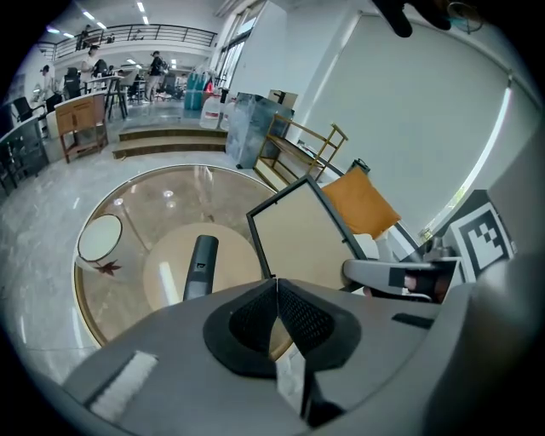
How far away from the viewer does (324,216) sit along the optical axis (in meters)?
0.20

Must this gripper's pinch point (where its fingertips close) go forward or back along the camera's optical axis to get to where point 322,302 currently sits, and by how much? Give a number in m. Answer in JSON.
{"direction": "back", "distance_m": 0.046}

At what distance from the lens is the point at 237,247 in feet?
1.78

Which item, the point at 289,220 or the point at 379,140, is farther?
the point at 379,140

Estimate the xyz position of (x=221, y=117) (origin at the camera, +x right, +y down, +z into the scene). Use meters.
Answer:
(-0.848, -1.626, 1.702)

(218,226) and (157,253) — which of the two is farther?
(218,226)

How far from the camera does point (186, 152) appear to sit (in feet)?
4.23

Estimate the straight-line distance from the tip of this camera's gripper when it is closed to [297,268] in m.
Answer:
0.09

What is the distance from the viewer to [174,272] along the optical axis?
35.9 cm

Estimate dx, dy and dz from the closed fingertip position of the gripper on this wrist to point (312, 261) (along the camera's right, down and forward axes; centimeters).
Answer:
(5.0, 1.3, 7.0)

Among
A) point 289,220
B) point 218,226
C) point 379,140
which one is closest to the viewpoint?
point 289,220

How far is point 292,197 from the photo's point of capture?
0.24 m

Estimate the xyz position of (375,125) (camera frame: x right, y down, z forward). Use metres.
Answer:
(0.974, -0.879, 0.890)

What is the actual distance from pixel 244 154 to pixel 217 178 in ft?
3.29

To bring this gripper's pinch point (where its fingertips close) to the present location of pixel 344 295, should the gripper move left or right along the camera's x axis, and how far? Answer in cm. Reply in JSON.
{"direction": "right", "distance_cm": 3.7}

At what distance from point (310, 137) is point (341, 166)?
0.58m

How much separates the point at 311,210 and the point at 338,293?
154 millimetres

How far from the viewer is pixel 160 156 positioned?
1077 mm

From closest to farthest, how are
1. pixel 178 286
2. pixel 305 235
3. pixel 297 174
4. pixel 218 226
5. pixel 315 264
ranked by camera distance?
pixel 315 264 → pixel 305 235 → pixel 178 286 → pixel 218 226 → pixel 297 174

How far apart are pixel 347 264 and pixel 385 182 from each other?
53.04 inches

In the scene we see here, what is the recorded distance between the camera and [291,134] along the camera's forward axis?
1.46 meters

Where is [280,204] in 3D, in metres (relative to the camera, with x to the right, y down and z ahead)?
(0.013, -0.023, 0.245)

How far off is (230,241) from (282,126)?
1383mm

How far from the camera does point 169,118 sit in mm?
1360

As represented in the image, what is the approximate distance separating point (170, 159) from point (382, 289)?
1.72m

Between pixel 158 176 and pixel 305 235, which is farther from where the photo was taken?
pixel 158 176

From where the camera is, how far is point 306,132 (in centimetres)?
146.8
